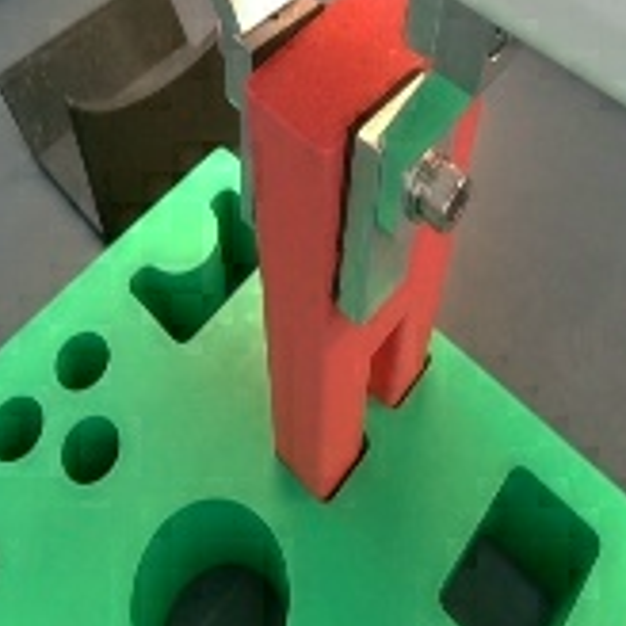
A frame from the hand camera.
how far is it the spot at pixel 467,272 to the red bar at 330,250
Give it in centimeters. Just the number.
20.7
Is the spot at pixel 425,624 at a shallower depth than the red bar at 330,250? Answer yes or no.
No
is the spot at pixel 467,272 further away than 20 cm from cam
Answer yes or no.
Yes
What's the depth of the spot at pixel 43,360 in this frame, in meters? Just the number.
0.235
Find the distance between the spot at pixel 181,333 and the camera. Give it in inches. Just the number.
11.0
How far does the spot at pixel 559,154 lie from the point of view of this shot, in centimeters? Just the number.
37.0
